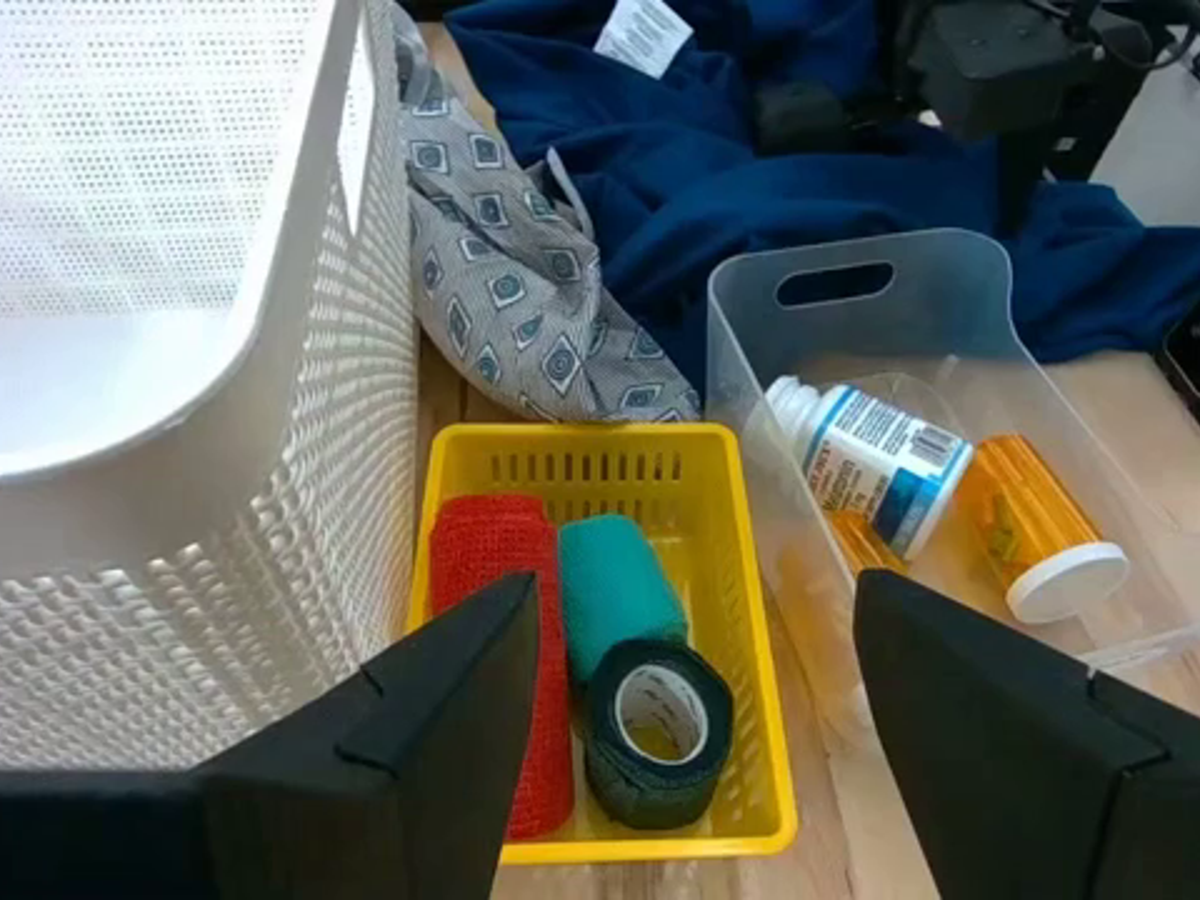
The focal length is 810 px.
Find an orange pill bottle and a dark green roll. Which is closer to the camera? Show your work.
Orange pill bottle: at (1041, 523), depth ≈ 32.1 cm
Dark green roll: at (653, 716), depth ≈ 25.8 cm
Comparison: 25.8 < 32.1
Closer: dark green roll
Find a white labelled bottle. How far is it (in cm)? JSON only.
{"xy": [873, 463], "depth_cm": 32.0}
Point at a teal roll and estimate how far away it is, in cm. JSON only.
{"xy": [618, 581], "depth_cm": 28.4}
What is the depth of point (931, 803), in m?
0.085
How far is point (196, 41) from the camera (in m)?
0.309
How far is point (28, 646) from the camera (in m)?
0.109
